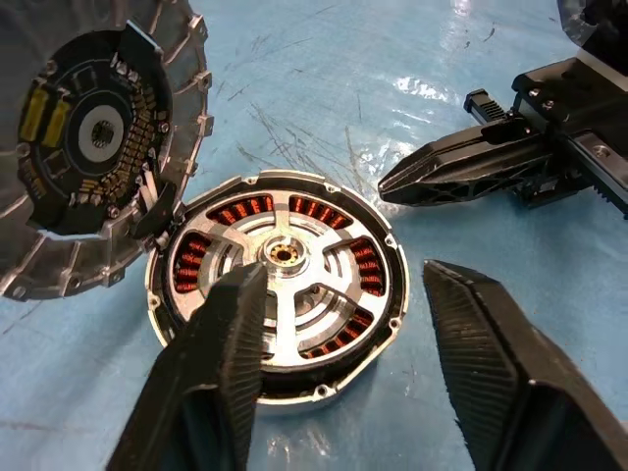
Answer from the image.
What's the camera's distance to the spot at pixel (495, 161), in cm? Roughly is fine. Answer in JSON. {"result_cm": 18}
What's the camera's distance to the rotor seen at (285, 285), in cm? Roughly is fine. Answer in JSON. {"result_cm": 14}
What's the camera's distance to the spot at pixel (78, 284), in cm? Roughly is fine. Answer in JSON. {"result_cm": 11}
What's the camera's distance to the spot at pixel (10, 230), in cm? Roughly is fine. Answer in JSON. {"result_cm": 9}
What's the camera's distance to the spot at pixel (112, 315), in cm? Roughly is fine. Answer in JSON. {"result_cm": 16}
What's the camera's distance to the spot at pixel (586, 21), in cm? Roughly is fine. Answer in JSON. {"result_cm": 14}
